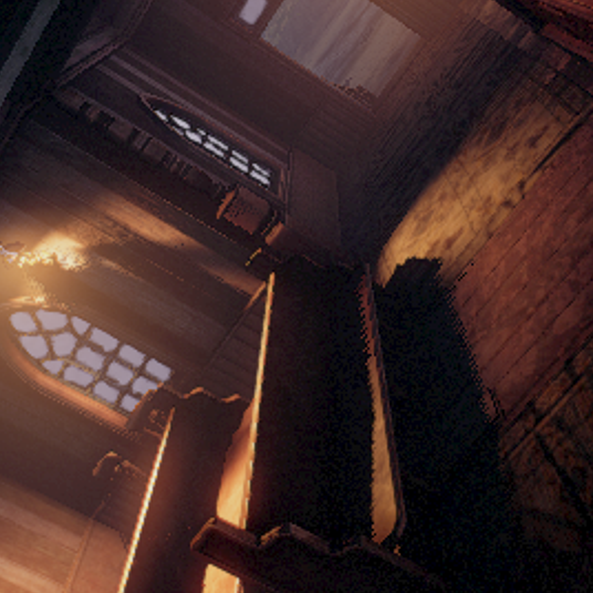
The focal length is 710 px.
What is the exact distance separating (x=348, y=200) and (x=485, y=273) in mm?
4547

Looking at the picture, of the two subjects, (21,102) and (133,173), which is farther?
(133,173)

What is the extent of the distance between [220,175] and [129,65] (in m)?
2.47

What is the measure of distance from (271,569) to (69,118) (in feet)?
16.8

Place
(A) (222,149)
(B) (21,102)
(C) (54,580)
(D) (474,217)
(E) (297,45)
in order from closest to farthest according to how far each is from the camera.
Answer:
(D) (474,217) < (B) (21,102) < (C) (54,580) < (A) (222,149) < (E) (297,45)

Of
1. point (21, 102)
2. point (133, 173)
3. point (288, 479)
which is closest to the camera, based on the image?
point (288, 479)

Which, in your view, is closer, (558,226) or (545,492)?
(545,492)

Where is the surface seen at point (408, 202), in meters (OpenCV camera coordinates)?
(1.19, -1.02, 7.43)

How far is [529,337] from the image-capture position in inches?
176

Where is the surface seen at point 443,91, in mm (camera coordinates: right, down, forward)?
(1795, -2484, 8227)

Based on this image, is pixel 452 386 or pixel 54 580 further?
pixel 54 580

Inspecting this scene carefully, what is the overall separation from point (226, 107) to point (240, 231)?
370 cm

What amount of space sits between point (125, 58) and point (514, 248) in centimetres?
668

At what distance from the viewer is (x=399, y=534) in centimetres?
389

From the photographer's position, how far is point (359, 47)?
2107 cm

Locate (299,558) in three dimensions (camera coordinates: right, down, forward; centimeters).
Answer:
(3, 126, 392)

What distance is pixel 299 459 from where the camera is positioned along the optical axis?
466cm

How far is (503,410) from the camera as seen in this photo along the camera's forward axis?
4.40 metres

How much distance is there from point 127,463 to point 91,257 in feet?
7.52

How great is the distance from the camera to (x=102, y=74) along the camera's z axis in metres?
8.67

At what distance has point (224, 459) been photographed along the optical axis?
6957 millimetres

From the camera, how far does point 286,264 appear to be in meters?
6.36

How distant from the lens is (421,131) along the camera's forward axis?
8.21m
